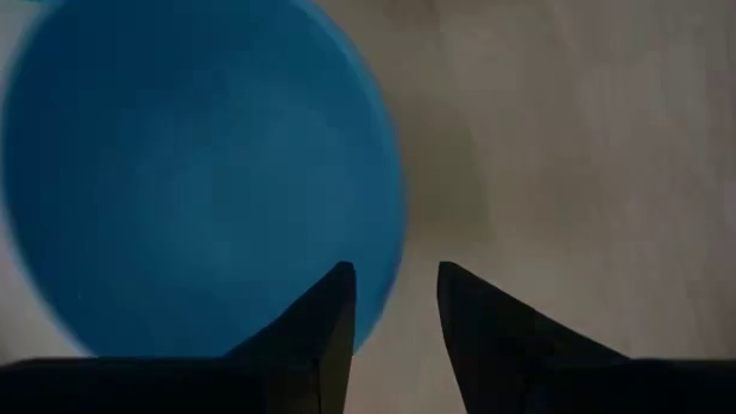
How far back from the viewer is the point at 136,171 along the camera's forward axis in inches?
6.76

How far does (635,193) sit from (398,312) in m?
0.11

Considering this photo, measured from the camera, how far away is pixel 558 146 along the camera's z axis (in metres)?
0.16

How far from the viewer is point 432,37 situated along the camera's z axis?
0.16 meters

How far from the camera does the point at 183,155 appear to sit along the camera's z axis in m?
0.18

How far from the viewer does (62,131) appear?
5.97 inches

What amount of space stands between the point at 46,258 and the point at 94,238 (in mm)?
18

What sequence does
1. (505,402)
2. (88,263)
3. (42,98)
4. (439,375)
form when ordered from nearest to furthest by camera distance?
(505,402), (42,98), (88,263), (439,375)

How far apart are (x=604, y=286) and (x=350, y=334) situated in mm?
129

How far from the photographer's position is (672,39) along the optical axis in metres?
0.14

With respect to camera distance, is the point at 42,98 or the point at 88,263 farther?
the point at 88,263

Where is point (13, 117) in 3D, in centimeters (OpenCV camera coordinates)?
(-13.1, -3.3, 14.0)

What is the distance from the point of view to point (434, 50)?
163 millimetres

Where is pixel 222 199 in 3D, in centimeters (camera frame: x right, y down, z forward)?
(-6.9, -0.4, 18.3)

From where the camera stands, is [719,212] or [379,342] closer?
[719,212]

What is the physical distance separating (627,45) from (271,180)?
15.6 cm

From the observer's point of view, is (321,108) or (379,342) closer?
(321,108)

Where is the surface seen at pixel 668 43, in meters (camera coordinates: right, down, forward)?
(0.112, -0.061, 0.143)

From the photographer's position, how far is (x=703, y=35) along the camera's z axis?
0.461 ft

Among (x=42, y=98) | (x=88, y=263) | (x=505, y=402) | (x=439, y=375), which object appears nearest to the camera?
(x=505, y=402)

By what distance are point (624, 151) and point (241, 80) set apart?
0.16 meters

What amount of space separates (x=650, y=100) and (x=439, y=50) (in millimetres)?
84

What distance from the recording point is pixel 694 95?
0.14 meters
